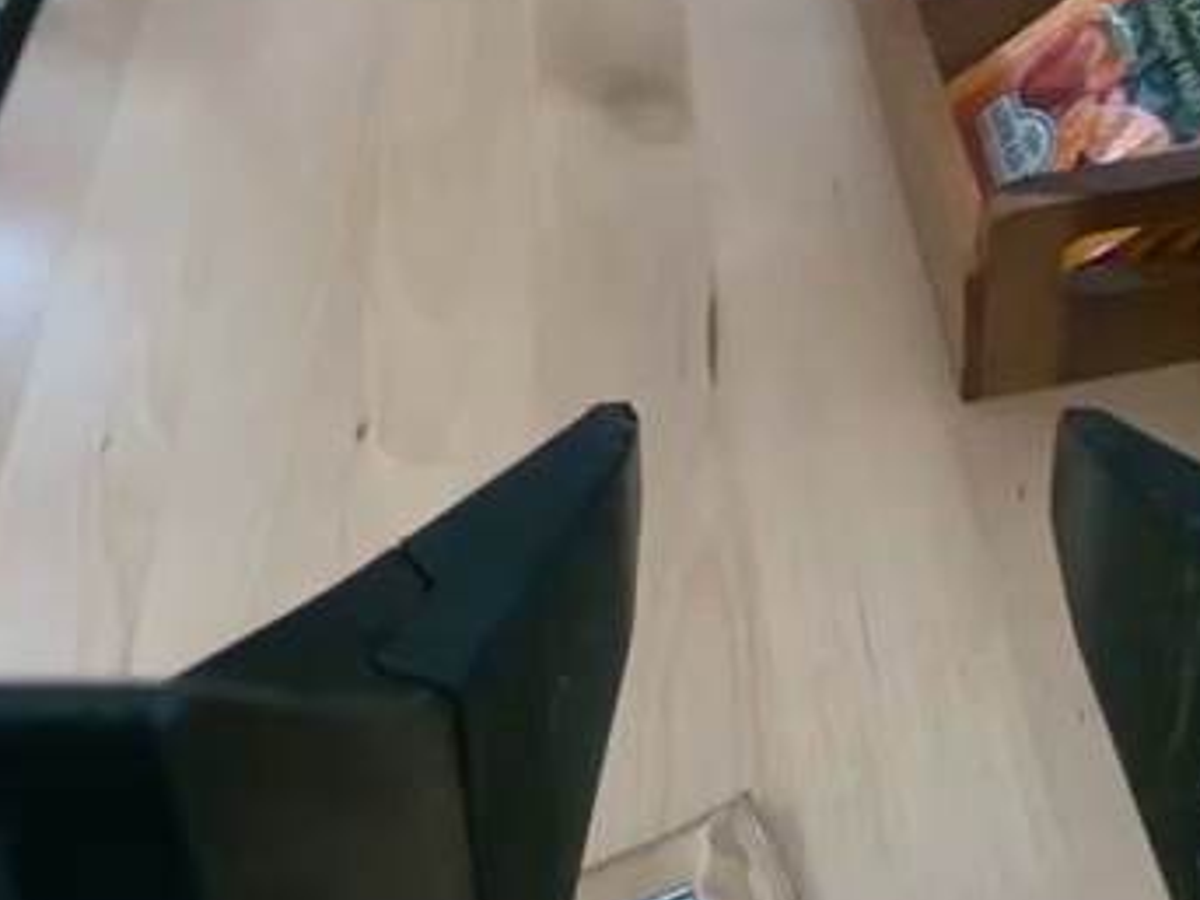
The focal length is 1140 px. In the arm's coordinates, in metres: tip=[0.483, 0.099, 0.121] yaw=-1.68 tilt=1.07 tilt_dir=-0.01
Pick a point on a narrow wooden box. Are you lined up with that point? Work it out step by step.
Narrow wooden box: at (1047, 327)
Where the gripper would land, going straight down: (932, 846)
Gap right in the image ≈ 0.035 m
Gap up in the image ≈ 0.092 m
Image right, in the arm's axes = (cos(yaw), sin(yaw)) = (cos(-1.68), sin(-1.68)) = (-0.109, -0.994)
Image up, in the arm's axes = (-sin(yaw), cos(yaw)) = (0.994, -0.109)
Move = gap right · image right + gap up · image up = 0.035 · (-0.109, -0.994) + 0.092 · (0.994, -0.109) = (0.088, -0.045) m
Goal = tip + move = (0.483, 0.099) + (0.088, -0.045) = (0.571, 0.054) m
Length of the move = √(0.088² + (-0.045)²) = 0.099 m
Lined up (within 0.02 m)? 0.099 ≥ 0.02, so no
